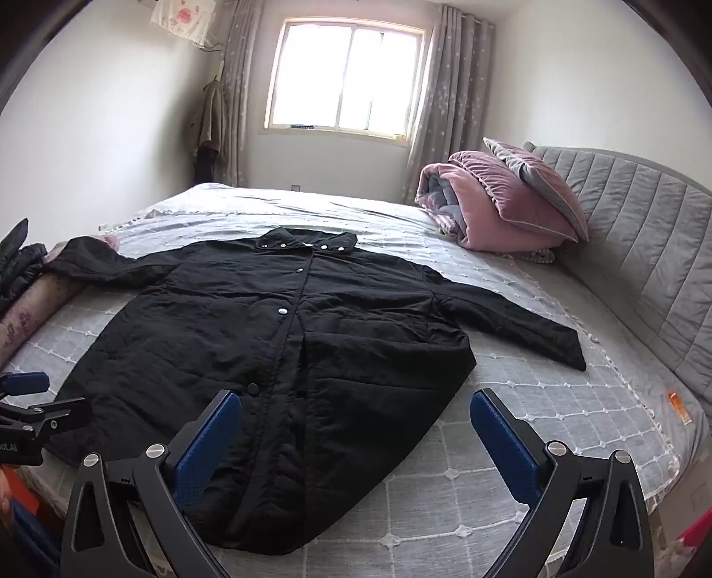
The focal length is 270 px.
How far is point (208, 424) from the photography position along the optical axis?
0.090 metres

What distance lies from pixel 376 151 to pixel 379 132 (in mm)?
194

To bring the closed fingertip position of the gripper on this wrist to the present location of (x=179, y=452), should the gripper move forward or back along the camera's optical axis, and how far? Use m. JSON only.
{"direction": "back", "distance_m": 0.061}

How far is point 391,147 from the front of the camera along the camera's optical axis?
2077 mm

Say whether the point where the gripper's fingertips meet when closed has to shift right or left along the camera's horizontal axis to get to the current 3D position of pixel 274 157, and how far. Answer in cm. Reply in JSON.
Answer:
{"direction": "left", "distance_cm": 70.2}

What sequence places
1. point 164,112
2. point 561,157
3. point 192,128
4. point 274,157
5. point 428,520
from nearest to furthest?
point 428,520, point 561,157, point 164,112, point 192,128, point 274,157

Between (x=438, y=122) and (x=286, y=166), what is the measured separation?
54.45 inches

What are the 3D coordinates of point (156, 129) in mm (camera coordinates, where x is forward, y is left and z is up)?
(1191, 1396, 1250)

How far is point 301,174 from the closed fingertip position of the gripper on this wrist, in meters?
2.340

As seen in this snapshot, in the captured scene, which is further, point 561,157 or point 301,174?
point 301,174

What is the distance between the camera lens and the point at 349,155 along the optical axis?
2079 mm

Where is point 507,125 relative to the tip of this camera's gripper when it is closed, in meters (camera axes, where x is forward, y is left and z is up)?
(1.241, -1.033, 1.313)

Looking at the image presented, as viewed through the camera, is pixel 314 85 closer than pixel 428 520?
No

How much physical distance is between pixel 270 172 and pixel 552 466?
8.011ft

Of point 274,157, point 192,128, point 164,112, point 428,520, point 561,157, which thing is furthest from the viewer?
point 274,157

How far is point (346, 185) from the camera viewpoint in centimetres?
220.5

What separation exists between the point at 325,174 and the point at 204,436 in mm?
2385

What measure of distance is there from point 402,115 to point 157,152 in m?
2.028

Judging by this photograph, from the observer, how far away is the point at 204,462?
0.256 ft

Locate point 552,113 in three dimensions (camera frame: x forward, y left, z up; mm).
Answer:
(970, -1120, 1138)

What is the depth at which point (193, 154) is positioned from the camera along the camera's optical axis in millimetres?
1644

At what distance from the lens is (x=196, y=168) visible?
5.632 ft

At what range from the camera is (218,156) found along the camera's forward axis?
1776mm

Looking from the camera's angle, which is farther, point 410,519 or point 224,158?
point 224,158

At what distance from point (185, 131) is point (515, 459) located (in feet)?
7.861

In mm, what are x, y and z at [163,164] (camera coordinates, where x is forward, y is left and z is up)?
(1406, 1413, 1051)

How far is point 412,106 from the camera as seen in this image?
183.9cm
